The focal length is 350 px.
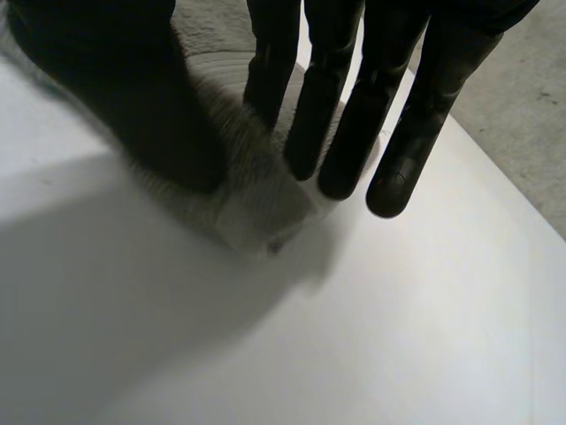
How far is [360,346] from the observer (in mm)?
243

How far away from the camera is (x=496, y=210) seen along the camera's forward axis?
46.1 centimetres

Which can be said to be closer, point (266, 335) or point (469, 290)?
point (266, 335)

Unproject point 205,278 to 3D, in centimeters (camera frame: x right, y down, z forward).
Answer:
(-4.4, 4.1, 20.9)

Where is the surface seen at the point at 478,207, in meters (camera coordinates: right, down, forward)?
(0.249, -0.002, 0.435)

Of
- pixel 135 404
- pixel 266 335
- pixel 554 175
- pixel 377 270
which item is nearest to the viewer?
pixel 135 404

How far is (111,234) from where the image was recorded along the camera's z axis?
0.19m

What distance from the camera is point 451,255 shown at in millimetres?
350

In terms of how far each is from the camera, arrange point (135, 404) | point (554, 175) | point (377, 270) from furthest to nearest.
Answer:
1. point (554, 175)
2. point (377, 270)
3. point (135, 404)

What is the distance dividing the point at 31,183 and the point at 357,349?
0.22 metres

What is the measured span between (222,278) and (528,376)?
0.987 feet

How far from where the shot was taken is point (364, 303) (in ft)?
0.87

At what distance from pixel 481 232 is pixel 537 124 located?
9.39 inches

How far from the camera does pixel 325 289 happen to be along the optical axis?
0.829 ft

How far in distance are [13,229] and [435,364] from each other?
291 millimetres

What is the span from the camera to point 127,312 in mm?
181

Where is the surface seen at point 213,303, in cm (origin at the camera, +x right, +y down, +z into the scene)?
(-3.9, 5.5, 20.6)

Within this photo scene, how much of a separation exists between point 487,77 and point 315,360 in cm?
52.0

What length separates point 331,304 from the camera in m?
0.25

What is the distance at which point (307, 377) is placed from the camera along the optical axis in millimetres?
213

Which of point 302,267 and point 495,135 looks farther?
point 495,135

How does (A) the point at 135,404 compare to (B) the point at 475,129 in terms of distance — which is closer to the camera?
(A) the point at 135,404

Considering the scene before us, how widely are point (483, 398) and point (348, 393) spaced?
134mm
